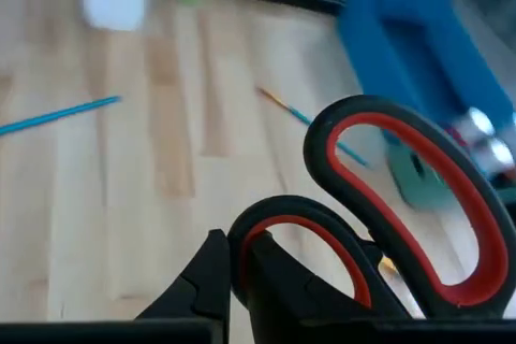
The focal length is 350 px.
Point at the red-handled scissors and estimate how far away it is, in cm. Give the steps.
Position in the image: (477, 297)
Opposite edges: (336, 102), (504, 306)
Apparent size = √((504 − 336)² + (306 − 102)²) = 264 px
True size ≈ 7.2 cm
Depth = focal length × true size / apparent size = 350 × 7.2 / 264 = 9.5 cm
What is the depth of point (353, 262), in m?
0.10
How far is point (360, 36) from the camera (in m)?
0.51
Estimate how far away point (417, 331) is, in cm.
3.5
